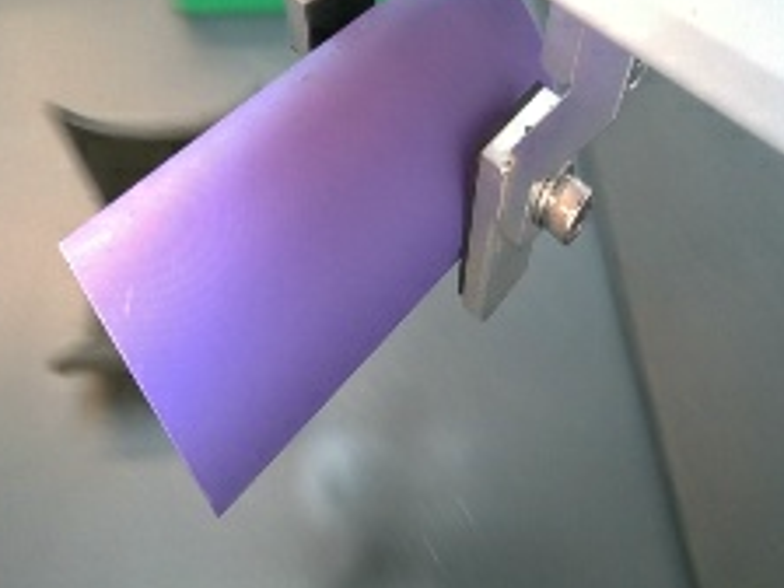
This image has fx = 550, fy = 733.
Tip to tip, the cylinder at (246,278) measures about 0.10 meters.
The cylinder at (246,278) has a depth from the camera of 0.10 meters.
